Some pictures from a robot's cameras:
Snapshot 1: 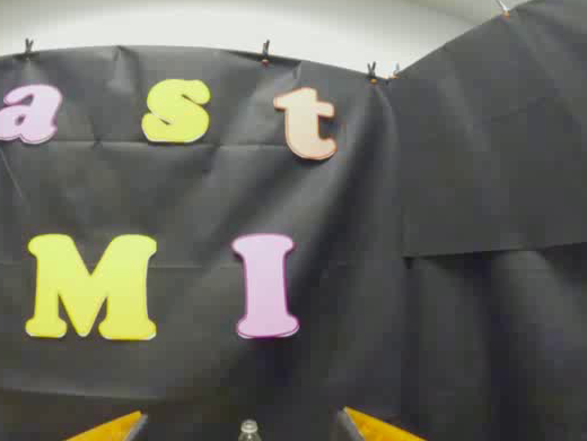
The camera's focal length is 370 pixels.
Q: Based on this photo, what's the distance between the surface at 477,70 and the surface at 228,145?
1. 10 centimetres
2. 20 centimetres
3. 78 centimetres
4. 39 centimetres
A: 3
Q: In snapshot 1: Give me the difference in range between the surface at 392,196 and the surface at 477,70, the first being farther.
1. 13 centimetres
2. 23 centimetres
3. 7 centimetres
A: 2
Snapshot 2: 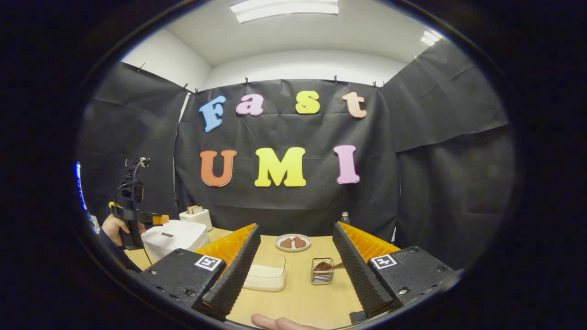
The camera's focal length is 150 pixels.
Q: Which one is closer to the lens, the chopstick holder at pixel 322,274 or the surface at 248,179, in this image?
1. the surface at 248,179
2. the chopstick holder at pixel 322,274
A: 2
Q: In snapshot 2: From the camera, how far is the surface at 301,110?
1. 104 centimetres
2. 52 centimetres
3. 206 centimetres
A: 1
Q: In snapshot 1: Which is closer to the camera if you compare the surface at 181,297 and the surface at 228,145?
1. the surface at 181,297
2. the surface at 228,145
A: 1
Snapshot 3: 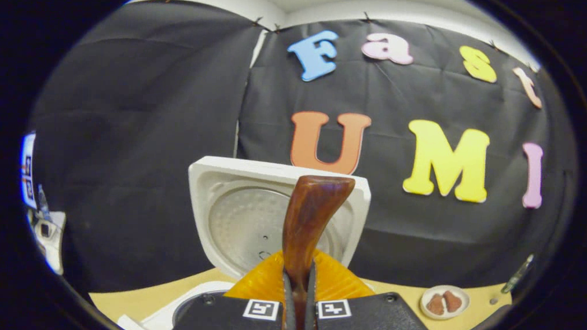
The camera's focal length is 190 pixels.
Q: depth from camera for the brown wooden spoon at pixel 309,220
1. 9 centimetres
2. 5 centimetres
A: 1
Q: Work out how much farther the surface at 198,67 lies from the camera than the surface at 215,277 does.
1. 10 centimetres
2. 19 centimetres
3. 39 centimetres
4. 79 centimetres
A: 2
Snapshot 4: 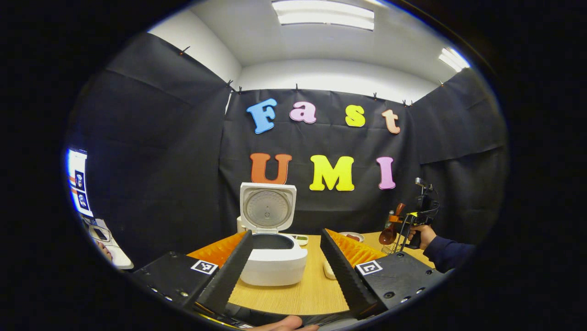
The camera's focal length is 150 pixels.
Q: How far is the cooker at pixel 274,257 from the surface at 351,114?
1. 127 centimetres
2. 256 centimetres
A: 1
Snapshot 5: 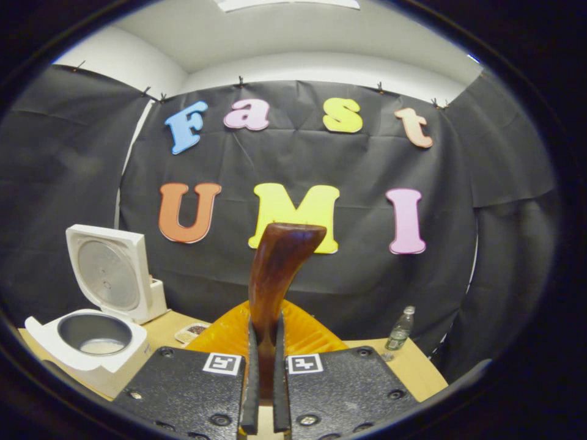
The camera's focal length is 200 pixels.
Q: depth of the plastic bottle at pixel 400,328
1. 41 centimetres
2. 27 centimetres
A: 1
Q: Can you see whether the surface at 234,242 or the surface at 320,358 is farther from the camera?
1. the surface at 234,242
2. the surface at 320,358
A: 1
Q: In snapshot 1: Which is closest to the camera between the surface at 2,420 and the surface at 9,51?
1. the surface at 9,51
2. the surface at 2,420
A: 2
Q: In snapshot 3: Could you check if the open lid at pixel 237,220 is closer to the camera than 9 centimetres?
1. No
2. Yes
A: 1
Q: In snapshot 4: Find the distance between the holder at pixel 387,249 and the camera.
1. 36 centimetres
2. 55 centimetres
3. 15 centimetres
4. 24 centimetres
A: 2
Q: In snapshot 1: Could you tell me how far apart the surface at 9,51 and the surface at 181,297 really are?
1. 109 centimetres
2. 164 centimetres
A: 1
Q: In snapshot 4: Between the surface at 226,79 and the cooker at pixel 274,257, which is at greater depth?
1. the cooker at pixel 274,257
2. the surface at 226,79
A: 2
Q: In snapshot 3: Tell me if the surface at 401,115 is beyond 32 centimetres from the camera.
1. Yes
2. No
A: 1
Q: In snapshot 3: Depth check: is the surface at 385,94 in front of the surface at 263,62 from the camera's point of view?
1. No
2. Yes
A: 2
